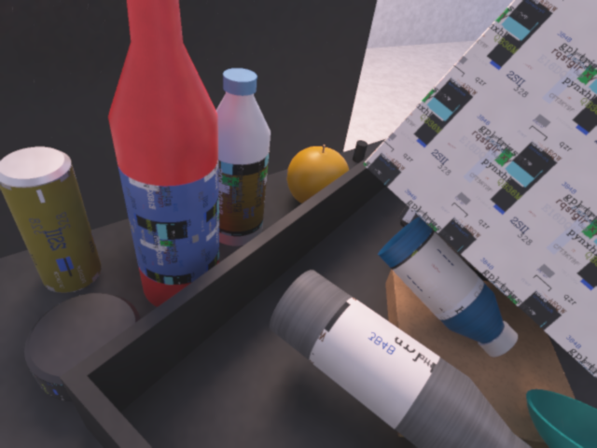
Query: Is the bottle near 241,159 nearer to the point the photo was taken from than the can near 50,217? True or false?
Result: false
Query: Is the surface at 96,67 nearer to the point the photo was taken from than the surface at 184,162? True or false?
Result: false
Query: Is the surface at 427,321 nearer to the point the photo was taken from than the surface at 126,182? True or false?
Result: false
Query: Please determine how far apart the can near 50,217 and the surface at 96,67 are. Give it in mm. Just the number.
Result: 474
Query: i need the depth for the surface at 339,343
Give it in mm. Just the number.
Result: 288
